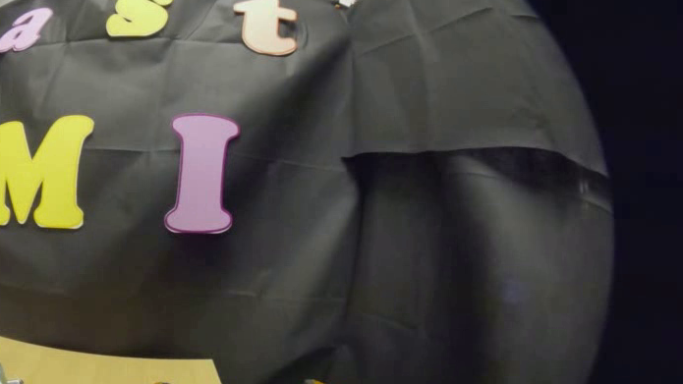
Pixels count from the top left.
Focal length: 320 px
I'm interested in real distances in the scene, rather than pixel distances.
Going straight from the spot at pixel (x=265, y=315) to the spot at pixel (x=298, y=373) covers 26.3 centimeters.
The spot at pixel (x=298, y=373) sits 82.9 centimeters from the camera.
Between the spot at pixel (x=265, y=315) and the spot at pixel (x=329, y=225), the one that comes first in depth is the spot at pixel (x=265, y=315).
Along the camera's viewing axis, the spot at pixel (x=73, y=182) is 58.4 centimeters out.
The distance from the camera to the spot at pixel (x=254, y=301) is 77.2 centimeters.
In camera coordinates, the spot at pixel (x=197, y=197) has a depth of 71.4 centimeters.
